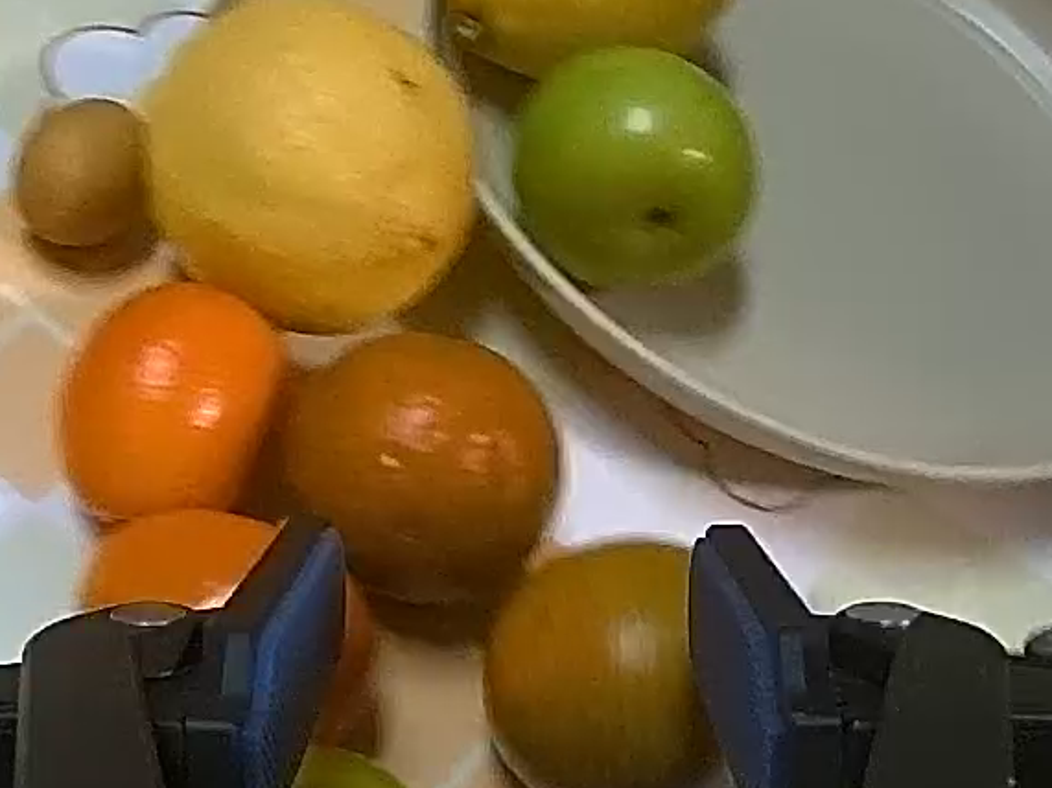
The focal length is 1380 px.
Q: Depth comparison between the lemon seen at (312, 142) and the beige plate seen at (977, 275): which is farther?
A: The beige plate
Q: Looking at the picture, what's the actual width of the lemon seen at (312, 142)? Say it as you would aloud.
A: Two inches
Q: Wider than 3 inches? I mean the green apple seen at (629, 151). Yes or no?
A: No
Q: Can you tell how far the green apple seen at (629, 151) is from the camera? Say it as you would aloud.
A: Ten inches
